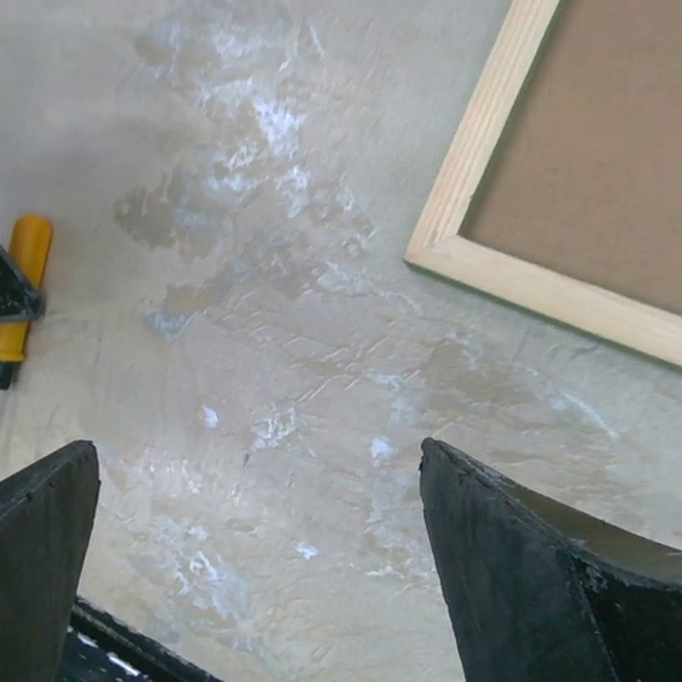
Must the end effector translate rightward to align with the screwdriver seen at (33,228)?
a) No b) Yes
a) No
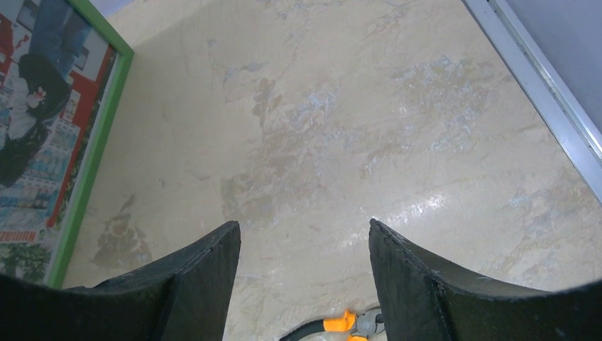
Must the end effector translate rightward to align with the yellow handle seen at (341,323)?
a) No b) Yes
b) Yes
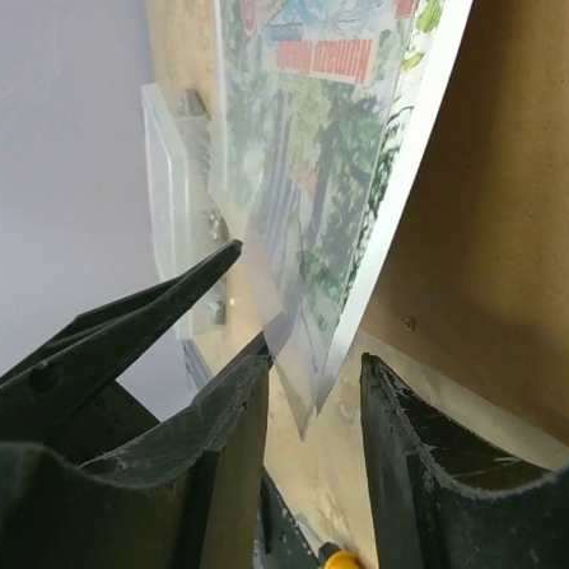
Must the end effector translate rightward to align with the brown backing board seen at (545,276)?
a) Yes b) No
a) Yes
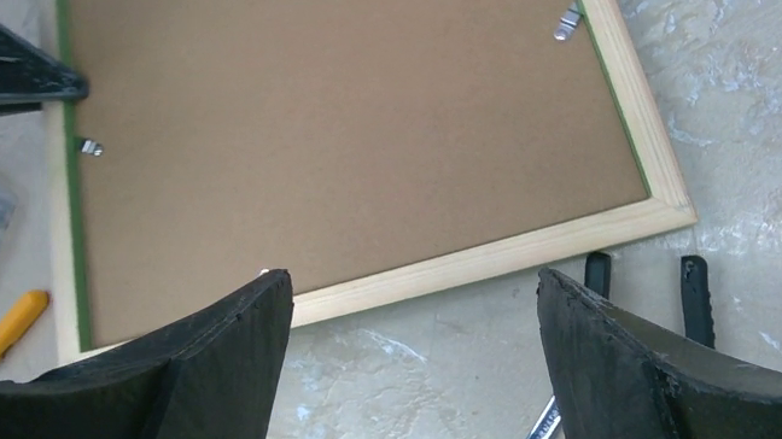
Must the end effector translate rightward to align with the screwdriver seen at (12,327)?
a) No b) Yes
a) No
